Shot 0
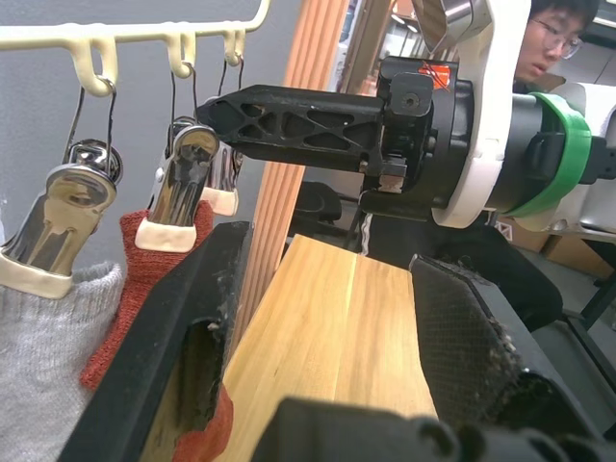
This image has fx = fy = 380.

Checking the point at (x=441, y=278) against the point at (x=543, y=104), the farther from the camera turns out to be the point at (x=543, y=104).
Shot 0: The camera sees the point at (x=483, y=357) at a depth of 6.8 cm.
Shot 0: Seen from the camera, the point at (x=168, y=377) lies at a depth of 5.6 cm.
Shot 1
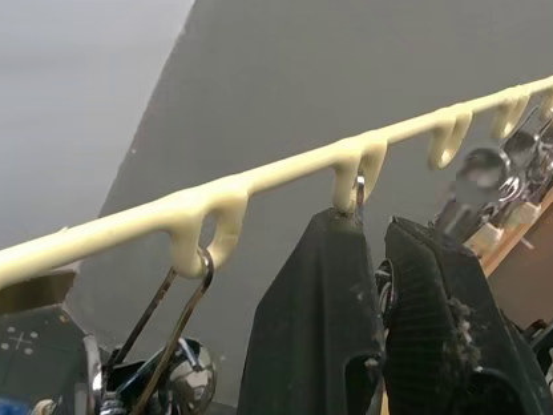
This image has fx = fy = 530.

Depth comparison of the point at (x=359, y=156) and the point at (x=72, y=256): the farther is the point at (x=359, y=156).
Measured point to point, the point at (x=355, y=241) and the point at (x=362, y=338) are 1.9 cm apart.
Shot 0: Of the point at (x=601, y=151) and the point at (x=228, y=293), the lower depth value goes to the point at (x=228, y=293).
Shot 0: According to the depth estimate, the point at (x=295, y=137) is 13.7 cm from the camera.
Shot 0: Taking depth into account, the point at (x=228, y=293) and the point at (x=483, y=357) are 4.7 cm apart.
